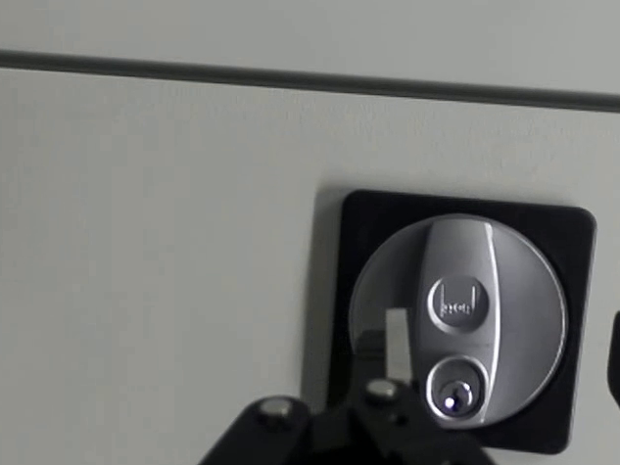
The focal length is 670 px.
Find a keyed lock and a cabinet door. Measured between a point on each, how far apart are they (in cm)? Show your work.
Keyed lock: at (459, 307), depth ≈ 22.1 cm
Cabinet door: at (61, 288), depth ≈ 24.6 cm
Gap across the image ≈ 14.3 cm
Depth gap = 24.6 − 22.1 = 2.5 cm
Total distance = √(gap across the image² + depth gap²) = √(14.3² + 2.5²) = 14.5 cm
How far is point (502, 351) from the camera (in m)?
0.227
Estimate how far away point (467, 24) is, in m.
0.232
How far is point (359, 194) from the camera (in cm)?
23.0
